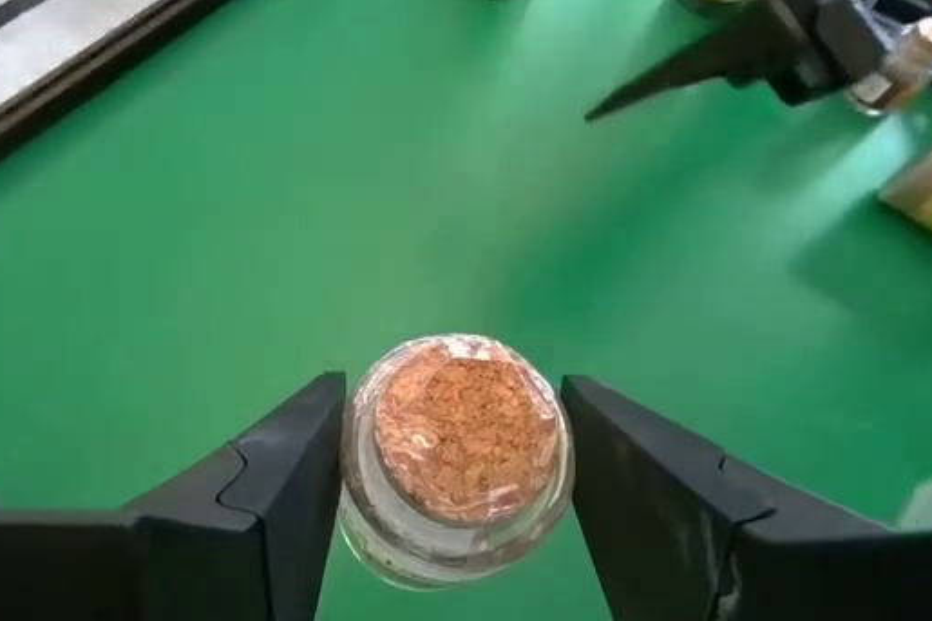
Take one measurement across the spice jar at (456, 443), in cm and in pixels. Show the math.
Real size ~ 3.8 cm
Endpoints: (456, 335), (456, 582)
Size in pixels = 582 - 335 = 247 px
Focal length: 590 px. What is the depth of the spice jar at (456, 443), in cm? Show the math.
Depth = focal length * real size / size in pixels = 590 * 3.8 / 247 = 9.1 cm
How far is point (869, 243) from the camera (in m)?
0.39
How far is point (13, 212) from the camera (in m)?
0.34
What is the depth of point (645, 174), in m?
0.40
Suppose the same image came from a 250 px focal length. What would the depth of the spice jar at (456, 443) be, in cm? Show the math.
Depth = focal length * real size / size in pixels = 250 * 3.8 / 247 = 3.8 cm
